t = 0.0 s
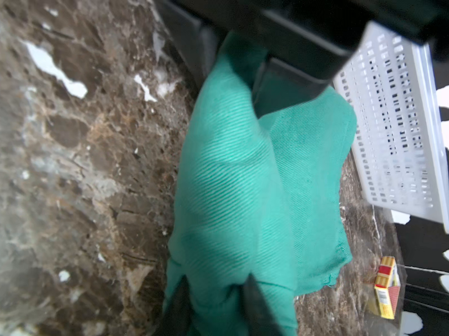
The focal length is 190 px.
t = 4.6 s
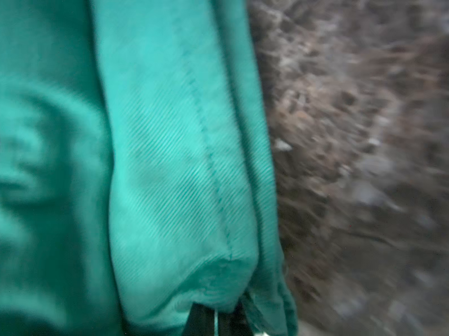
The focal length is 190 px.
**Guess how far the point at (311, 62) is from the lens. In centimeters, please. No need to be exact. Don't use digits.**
nine centimetres

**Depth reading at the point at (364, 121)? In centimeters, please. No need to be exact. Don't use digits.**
eight centimetres

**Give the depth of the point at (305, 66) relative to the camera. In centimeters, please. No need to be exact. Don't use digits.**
nine centimetres

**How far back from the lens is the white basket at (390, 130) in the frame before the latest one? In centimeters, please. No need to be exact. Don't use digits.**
twenty-eight centimetres

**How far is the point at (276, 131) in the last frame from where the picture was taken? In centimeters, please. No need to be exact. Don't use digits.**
nine centimetres

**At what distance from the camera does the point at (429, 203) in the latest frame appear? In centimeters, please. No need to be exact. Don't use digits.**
eight centimetres

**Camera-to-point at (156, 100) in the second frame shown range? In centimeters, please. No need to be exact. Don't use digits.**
seven centimetres

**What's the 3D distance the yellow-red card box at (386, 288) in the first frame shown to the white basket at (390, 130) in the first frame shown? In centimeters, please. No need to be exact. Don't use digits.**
twenty-seven centimetres

